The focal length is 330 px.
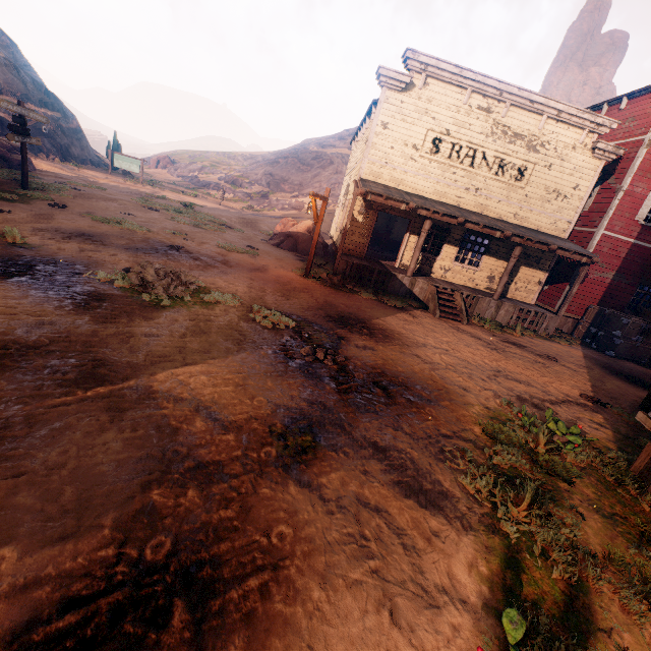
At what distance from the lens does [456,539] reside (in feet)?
11.0

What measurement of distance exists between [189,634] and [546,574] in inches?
130

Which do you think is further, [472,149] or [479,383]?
[472,149]

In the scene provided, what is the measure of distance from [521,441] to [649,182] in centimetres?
1657

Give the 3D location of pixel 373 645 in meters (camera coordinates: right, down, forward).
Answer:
(0.35, 2.29, 2.33)

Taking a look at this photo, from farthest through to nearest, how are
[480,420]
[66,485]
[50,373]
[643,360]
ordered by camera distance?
[643,360], [480,420], [50,373], [66,485]

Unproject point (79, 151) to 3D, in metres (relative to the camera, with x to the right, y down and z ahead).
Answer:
(-23.91, -16.98, 31.69)

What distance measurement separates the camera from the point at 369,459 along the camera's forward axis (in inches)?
162

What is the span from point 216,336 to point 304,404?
237 cm

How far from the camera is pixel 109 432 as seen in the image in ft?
11.3

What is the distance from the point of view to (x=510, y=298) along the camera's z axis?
1577 centimetres

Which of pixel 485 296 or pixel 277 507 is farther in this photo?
pixel 485 296

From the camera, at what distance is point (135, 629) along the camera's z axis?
2074mm

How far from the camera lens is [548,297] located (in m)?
17.1

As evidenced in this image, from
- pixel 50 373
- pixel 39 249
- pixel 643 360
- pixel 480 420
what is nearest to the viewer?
pixel 50 373

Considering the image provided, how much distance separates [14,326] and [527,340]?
1501 cm

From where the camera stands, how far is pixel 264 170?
50438 millimetres

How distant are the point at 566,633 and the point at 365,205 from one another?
1405cm

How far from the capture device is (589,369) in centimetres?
1117

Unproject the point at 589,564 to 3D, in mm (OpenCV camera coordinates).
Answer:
(2718, 2456, 3352)

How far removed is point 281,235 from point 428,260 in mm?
8308

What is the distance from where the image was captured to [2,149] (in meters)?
17.8

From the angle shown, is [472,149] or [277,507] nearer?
[277,507]
